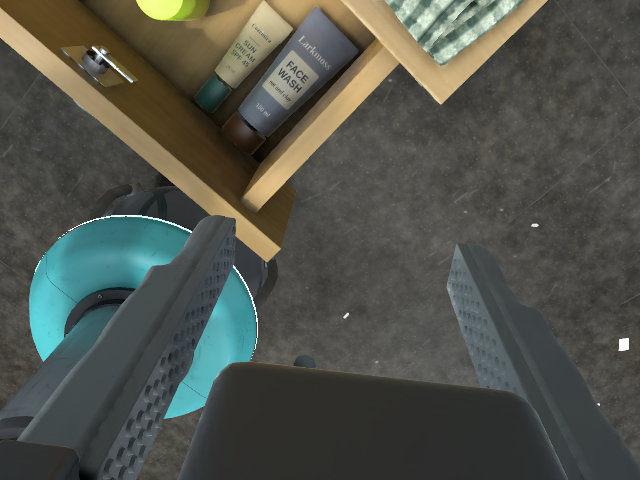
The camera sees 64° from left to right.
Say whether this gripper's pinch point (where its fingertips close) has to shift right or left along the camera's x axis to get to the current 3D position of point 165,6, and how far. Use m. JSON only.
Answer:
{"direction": "left", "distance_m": 0.128}

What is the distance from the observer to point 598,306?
1164mm

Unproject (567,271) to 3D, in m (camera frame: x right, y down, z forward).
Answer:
(0.549, 0.070, 1.133)

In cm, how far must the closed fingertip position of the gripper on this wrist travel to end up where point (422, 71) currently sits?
21.6

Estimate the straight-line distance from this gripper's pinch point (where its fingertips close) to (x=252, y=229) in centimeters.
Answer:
25.2

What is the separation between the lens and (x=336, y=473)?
39 mm

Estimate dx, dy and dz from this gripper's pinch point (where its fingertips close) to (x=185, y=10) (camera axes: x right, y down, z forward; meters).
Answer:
(-0.116, -0.190, 0.244)

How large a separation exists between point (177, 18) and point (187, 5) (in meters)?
0.015

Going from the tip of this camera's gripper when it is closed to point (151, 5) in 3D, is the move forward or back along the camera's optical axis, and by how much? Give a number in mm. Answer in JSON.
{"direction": "forward", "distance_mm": 229}

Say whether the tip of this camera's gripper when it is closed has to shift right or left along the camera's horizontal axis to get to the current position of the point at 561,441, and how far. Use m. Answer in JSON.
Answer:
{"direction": "right", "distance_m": 0.034}

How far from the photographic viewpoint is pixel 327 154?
1051 mm

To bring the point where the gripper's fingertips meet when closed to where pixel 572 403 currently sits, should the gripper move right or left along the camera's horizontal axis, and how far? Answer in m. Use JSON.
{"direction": "right", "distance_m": 0.040}

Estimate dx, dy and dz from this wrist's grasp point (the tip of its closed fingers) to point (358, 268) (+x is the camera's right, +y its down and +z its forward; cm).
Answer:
(7.9, 6.0, 98.2)

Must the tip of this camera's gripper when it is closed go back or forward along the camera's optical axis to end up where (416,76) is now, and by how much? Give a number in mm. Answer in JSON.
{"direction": "forward", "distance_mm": 173}

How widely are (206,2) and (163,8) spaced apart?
0.247 ft

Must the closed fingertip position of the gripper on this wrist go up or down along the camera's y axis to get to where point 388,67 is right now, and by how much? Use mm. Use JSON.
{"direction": "up", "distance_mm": 132}

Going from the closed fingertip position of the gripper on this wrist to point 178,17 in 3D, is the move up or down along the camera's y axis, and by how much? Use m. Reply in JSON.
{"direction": "up", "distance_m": 0.185}

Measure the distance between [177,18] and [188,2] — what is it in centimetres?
1.7

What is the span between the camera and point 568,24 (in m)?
0.940

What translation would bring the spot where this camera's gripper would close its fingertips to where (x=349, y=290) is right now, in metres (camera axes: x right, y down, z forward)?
(0.060, 0.112, 1.004)
